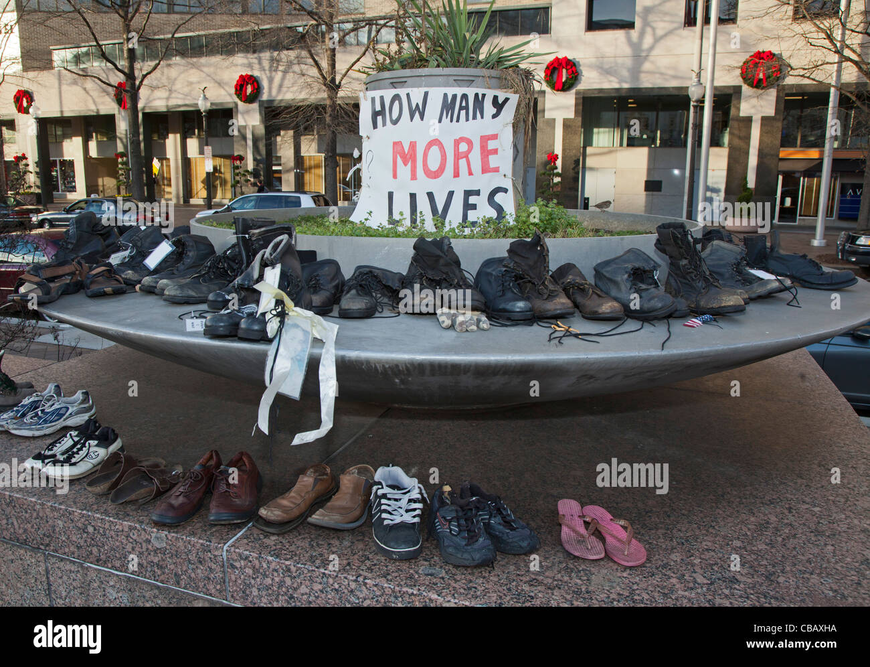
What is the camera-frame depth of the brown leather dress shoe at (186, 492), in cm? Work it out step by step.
Opposite edges: (154, 522), (220, 456)
Physical size parallel to the image plane ≈ 40.1 cm
Size in the image = sqrt((220 - 154)^2 + (522 - 456)^2) = 93 px
Focal length ≈ 620 px
Depth = focal length * physical size / size in the image = 620 * 40.1 / 93 = 267.3 cm
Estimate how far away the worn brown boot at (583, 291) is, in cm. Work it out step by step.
Opposite edges: (558, 267), (620, 320)
Physical size parallel to the image plane ≈ 41.4 cm
Size in the image = sqrt((620 - 558)^2 + (320 - 267)^2) = 82 px
Depth = focal length * physical size / size in the image = 620 * 41.4 / 82 = 313.0 cm
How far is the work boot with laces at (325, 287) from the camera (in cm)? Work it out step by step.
Opposite edges: (319, 260), (331, 312)
Physical size parallel to the image plane ≈ 27.9 cm
Size in the image = sqrt((331 - 319)^2 + (312 - 260)^2) = 53 px
Depth = focal length * physical size / size in the image = 620 * 27.9 / 53 = 326.4 cm
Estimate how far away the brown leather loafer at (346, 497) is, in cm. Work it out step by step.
Opposite edges: (369, 465), (322, 526)
Physical size parallel to the image plane ≈ 32.8 cm
Size in the image = sqrt((369 - 322)^2 + (526 - 465)^2) = 77 px
Depth = focal length * physical size / size in the image = 620 * 32.8 / 77 = 264.1 cm
